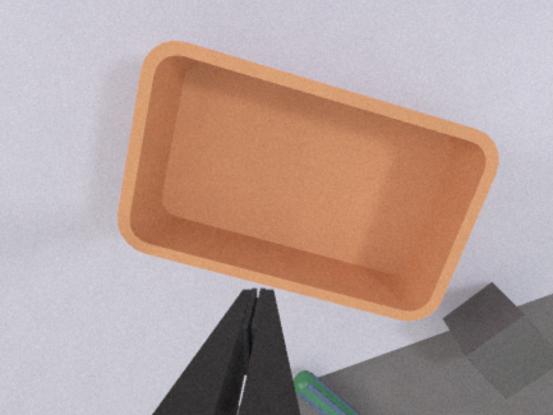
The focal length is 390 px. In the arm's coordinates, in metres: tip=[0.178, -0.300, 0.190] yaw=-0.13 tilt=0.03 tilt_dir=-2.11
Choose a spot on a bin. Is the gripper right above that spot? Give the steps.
Bin: pixel (299, 183)
Going straight down, the gripper lands at: (283, 197)
Gap right in the picture ~ 0.013 m
Gap up in the picture ~ 0.012 m
Picture right, in the arm's axes = (cos(yaw), sin(yaw)) = (cos(-0.13), sin(-0.13)) = (0.992, -0.130)
Picture up, in the arm's axes = (-sin(yaw), cos(yaw)) = (0.130, 0.992)
Move = gap right * picture right + gap up * picture up = 0.013 * (0.992, -0.130) + 0.012 * (0.130, 0.992) = (0.014, 0.010) m
New position = tip + move = (0.178, -0.300) + (0.014, 0.010) = (0.192, -0.290) m
Length of the move = sqrt(0.014**2 + 0.010**2) = 0.017 m
Lined up (within 0.02 m)? 0.017 < 0.02, so yes
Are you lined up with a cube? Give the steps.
Cube: pixel (501, 341)
Going straight down, the gripper lands at: (283, 197)
Gap right in the picture ~ 0.156 m
Gap up in the picture ~ -0.096 m
Picture right, in the arm's axes = (cos(yaw), sin(yaw)) = (cos(-0.13), sin(-0.13)) = (0.992, -0.130)
Picture up, in the arm's axes = (-sin(yaw), cos(yaw)) = (0.130, 0.992)
Move = gap right * picture right + gap up * picture up = 0.156 * (0.992, -0.130) + (-0.096) * (0.130, 0.992) = (0.142, -0.116) m
New position = tip + move = (0.178, -0.300) + (0.142, -0.116) = (0.320, -0.416) m
Length of the move = sqrt(0.142**2 + (-0.116)**2) = 0.183 m
Lined up (within 0.02 m)? 0.183 >= 0.02, so no
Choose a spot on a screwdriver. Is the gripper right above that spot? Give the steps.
Screwdriver: pixel (340, 413)
Going straight down, the gripper lands at: (283, 197)
Gap right in the picture ~ 0.045 m
Gap up in the picture ~ -0.188 m
Picture right, in the arm's axes = (cos(yaw), sin(yaw)) = (cos(-0.13), sin(-0.13)) = (0.992, -0.130)
Picture up, in the arm's axes = (-sin(yaw), cos(yaw)) = (0.130, 0.992)
Move = gap right * picture right + gap up * picture up = 0.045 * (0.992, -0.130) + (-0.188) * (0.130, 0.992) = (0.020, -0.192) m
New position = tip + move = (0.178, -0.300) + (0.020, -0.192) = (0.198, -0.492) m
Length of the move = sqrt(0.020**2 + (-0.192)**2) = 0.193 m
Lined up (within 0.02 m)? 0.193 >= 0.02, so no
